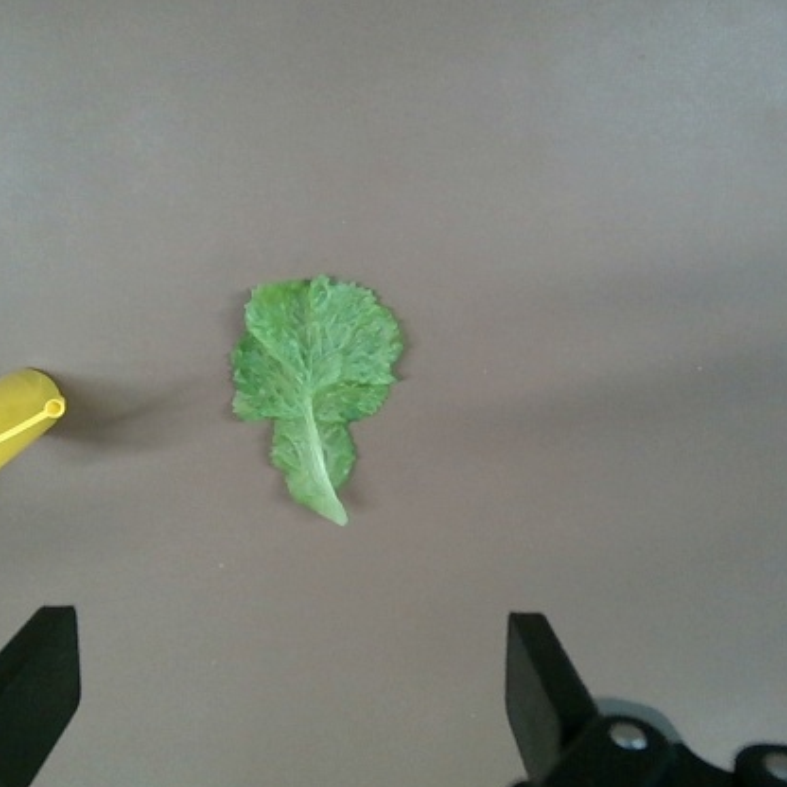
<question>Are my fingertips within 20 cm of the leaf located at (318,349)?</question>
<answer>nope</answer>
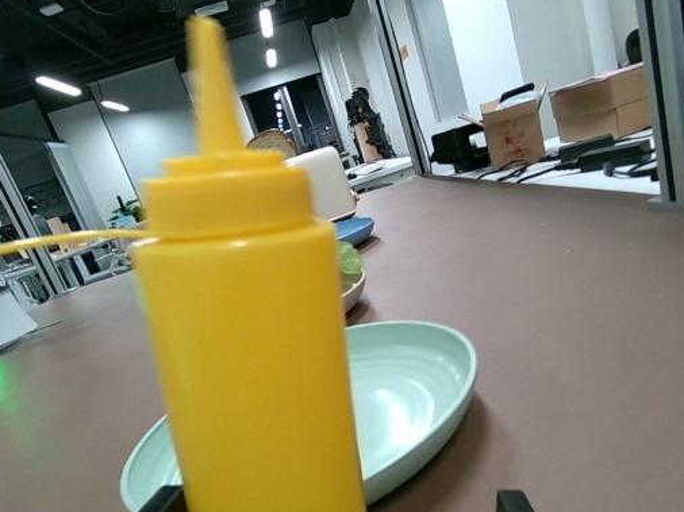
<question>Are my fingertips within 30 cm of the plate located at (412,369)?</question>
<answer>yep</answer>
